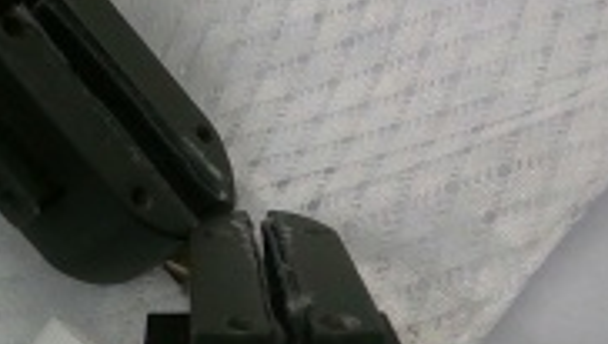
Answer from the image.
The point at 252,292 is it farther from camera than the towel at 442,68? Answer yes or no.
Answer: no
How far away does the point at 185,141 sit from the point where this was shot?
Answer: 4.1 inches
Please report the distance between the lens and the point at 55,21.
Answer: 4.1 inches
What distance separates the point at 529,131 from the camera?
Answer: 4.8 inches
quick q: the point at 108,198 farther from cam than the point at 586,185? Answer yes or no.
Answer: no
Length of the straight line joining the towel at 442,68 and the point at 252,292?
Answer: 2.6 inches
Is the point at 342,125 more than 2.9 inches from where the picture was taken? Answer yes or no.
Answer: yes
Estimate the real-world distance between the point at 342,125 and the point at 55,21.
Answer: 2.0 inches
